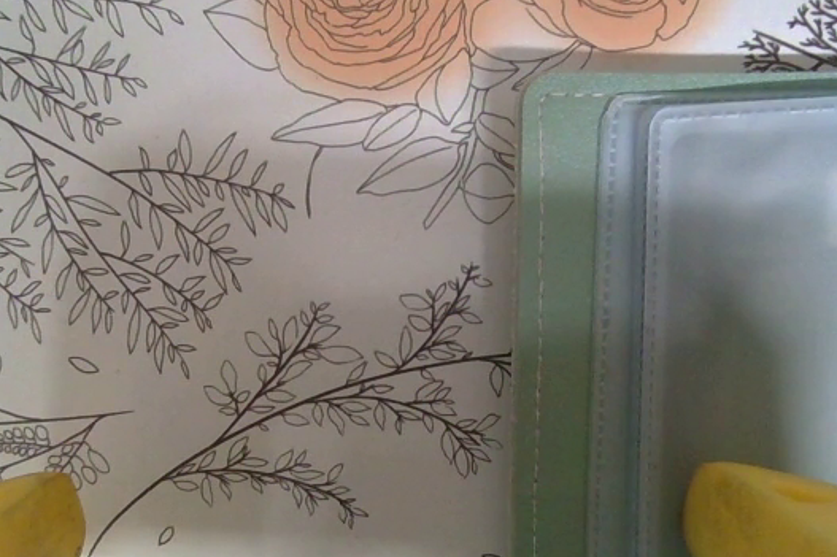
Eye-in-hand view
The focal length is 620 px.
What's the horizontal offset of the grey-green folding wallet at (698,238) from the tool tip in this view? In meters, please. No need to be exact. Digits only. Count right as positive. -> 0.05
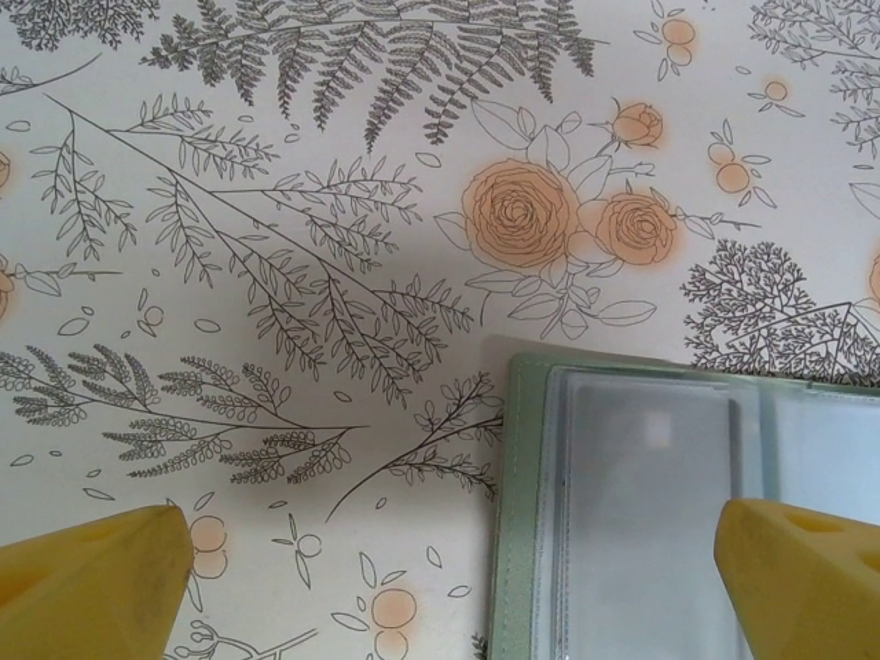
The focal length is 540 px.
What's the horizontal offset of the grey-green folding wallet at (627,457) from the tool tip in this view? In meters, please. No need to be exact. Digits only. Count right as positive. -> 0.06
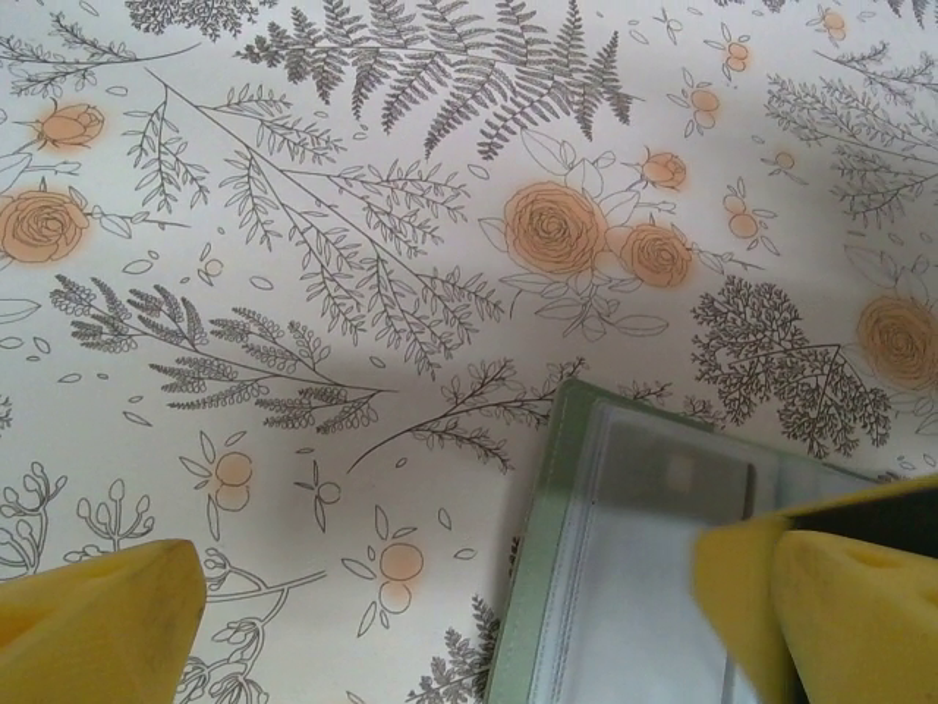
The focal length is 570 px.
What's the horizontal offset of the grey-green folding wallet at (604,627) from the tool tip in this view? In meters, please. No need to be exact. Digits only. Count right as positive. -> 0.04
